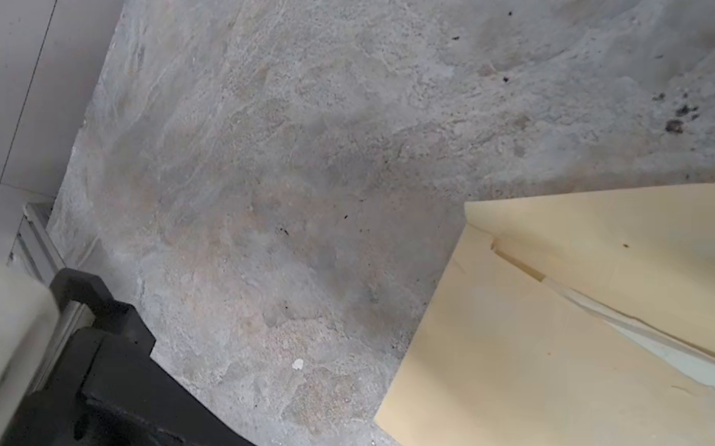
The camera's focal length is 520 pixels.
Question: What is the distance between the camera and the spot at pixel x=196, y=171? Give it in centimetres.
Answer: 42.1 cm.

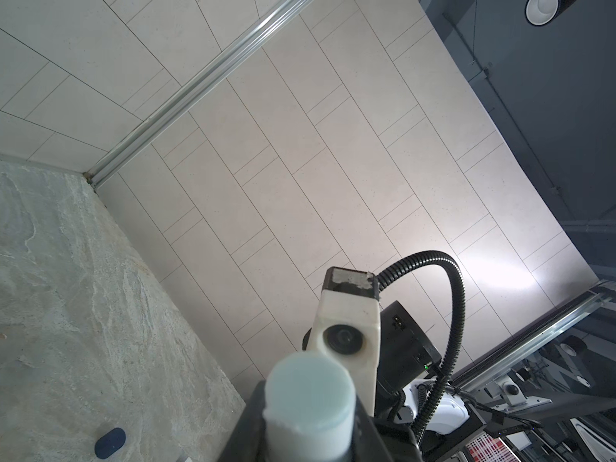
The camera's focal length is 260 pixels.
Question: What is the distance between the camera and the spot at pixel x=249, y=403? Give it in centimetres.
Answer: 7.6 cm.

